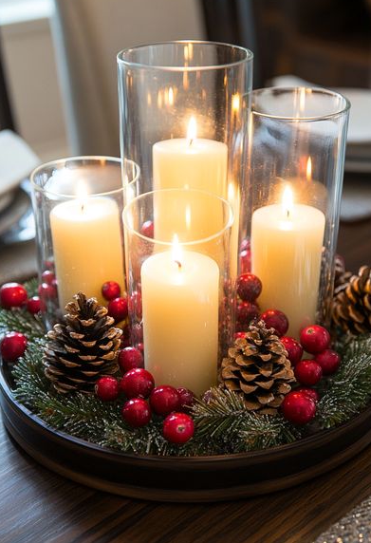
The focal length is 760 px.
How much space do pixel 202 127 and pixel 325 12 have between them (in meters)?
2.49

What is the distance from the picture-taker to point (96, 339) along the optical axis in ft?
2.16

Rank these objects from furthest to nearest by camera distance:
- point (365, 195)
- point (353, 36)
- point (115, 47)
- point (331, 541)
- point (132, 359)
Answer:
point (353, 36)
point (115, 47)
point (365, 195)
point (132, 359)
point (331, 541)

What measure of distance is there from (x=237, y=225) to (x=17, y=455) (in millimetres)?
287

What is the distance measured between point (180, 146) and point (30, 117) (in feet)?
7.50

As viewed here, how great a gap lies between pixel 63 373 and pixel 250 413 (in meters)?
0.17

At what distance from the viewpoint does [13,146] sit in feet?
3.79

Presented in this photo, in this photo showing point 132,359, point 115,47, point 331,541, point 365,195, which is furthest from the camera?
point 115,47

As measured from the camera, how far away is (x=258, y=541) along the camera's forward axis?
582 mm

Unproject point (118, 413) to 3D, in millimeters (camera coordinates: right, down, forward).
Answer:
(-57, 121, 647)

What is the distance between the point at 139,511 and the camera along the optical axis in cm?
61

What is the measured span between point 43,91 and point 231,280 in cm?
240

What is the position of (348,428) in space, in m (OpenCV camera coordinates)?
(0.14, 0.13, 0.65)

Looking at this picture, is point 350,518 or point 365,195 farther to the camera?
point 365,195

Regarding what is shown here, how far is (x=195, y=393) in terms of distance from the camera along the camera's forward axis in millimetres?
666

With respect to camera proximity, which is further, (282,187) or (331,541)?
(282,187)

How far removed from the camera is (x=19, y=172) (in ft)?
3.55

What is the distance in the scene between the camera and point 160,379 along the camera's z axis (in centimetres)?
66

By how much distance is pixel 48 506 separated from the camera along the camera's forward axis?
2.03ft

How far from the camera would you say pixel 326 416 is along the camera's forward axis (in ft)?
2.11

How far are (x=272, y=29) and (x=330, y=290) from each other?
246 cm

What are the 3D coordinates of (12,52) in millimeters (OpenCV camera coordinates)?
(-634, -803, 2763)
